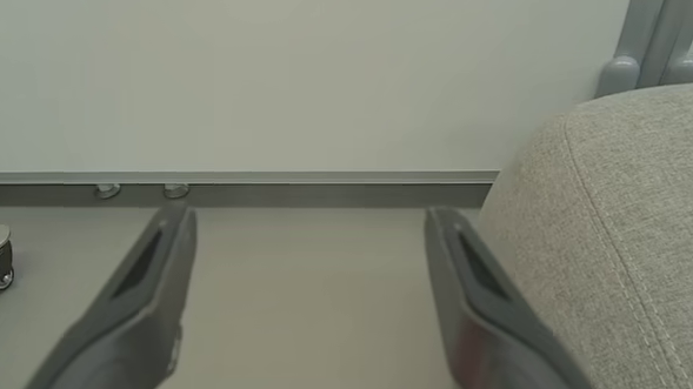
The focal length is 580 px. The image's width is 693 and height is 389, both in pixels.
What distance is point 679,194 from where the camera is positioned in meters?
0.31

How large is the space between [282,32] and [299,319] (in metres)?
0.33

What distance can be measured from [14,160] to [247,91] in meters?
0.35

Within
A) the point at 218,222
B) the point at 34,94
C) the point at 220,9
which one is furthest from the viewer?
the point at 218,222

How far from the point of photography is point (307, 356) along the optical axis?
24.95 inches

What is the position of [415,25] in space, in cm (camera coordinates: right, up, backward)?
(7.5, 18.4, -63.2)

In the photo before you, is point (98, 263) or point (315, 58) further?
point (98, 263)

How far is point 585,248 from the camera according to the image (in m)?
0.32

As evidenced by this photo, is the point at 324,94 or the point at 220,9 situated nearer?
the point at 220,9

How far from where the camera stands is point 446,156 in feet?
2.44

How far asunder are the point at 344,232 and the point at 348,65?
233 mm

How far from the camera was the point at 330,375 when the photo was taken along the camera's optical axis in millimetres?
618

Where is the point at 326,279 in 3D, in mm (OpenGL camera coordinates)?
(-25, -105, -719)

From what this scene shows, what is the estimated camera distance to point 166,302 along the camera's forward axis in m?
0.09

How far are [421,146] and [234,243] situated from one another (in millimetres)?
276

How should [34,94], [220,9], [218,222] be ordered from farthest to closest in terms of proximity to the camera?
[218,222], [34,94], [220,9]

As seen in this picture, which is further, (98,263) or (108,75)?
(98,263)

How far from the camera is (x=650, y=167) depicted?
33.3 centimetres

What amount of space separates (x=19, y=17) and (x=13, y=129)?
167 mm

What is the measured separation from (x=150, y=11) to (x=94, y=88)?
0.13m

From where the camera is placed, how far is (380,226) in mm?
793

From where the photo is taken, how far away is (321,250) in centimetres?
75.4

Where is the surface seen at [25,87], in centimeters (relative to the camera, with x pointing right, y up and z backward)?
(-39.9, 13.3, -67.6)
